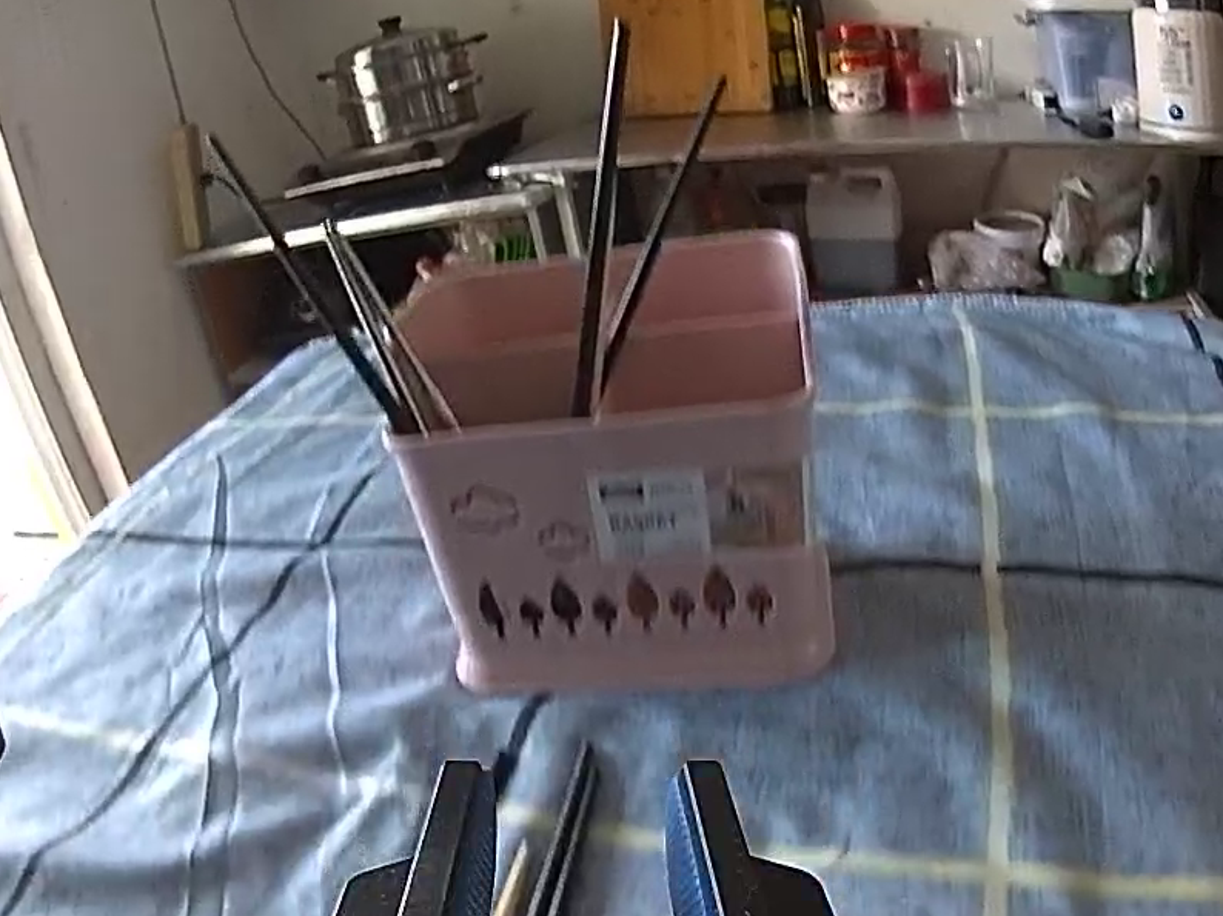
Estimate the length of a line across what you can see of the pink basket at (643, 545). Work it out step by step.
Physical span: about 13.7 cm
Edges: (407, 486), (811, 454)
Span in pixels = sqrt((811 - 407)^2 + (486 - 454)^2) = 405 px
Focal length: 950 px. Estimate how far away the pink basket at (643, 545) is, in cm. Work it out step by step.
Distance = focal length * physical span / span in pixels = 950 * 13.7 / 405 = 32.1 cm
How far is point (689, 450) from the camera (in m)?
0.299
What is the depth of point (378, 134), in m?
1.478
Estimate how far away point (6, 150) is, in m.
1.210
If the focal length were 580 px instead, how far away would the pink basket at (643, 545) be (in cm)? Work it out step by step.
Distance = focal length * physical span / span in pixels = 580 * 13.7 / 405 = 19.6 cm
